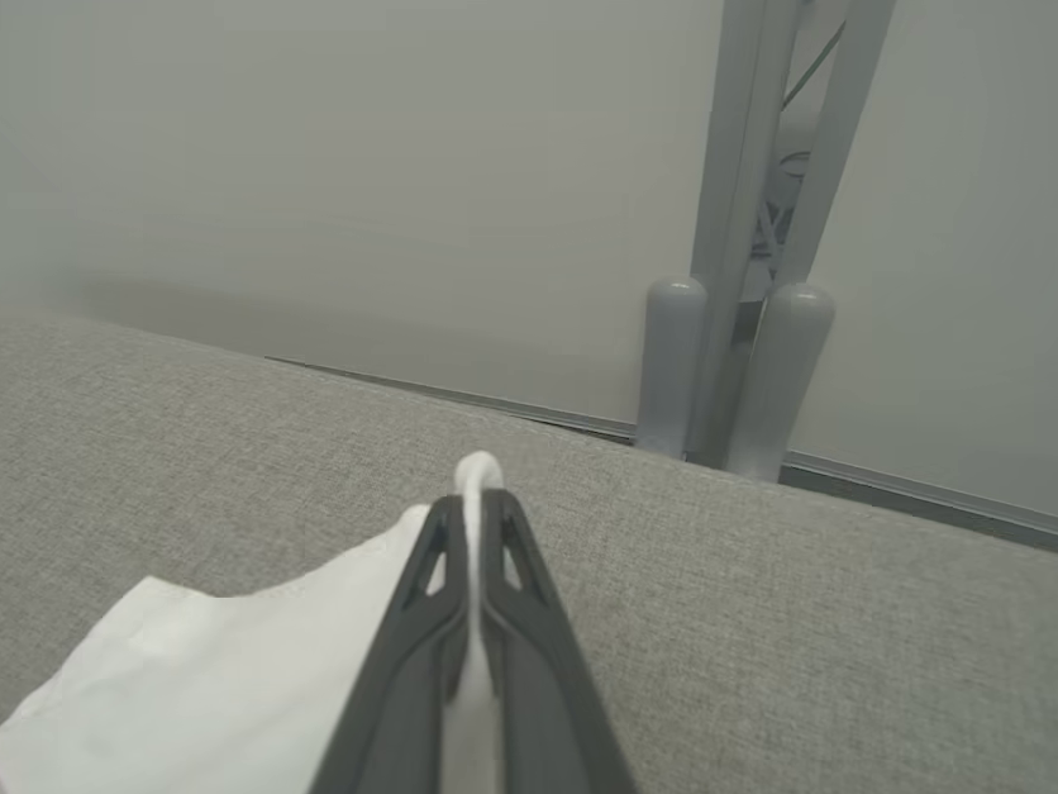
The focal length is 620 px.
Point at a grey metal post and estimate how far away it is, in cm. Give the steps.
Location: (796, 321)
Opposite edges: (746, 370), (806, 391)
Size in pixels = √((806 - 746)² + (391 - 370)²) = 64 px
True size ≈ 4.3 cm
Depth = focal length × true size / size in pixels = 620 × 4.3 / 64 = 41.7 cm
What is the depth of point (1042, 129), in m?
0.27
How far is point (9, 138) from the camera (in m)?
0.57
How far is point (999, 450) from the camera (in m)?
0.39
